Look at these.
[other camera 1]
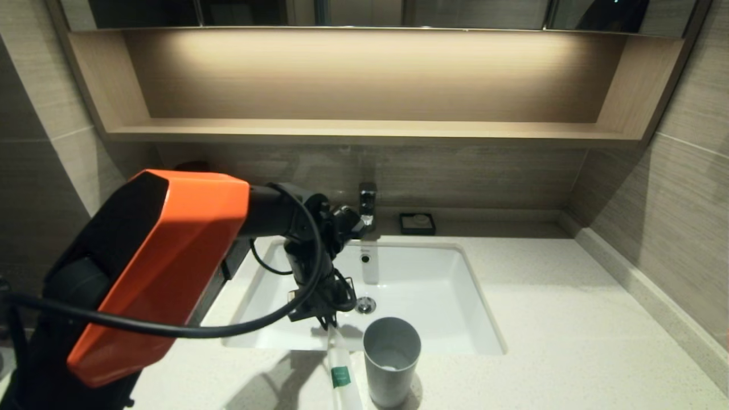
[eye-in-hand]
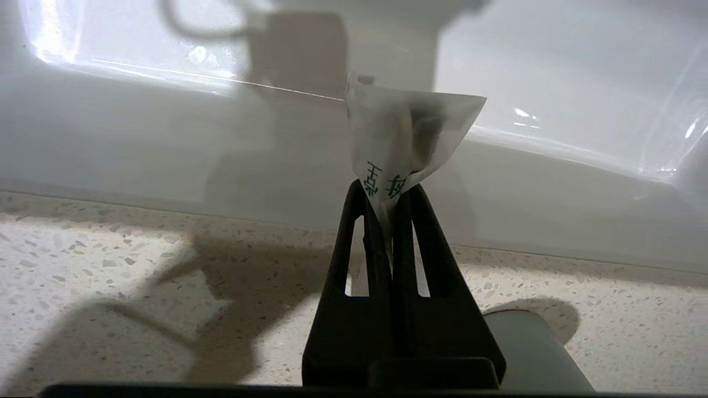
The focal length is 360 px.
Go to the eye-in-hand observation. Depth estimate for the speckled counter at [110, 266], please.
About 141mm.

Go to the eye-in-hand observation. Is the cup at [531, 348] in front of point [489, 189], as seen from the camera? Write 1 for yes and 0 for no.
1

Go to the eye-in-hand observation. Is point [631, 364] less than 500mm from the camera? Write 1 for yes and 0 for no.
1

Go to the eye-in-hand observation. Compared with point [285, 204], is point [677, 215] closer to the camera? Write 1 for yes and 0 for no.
0

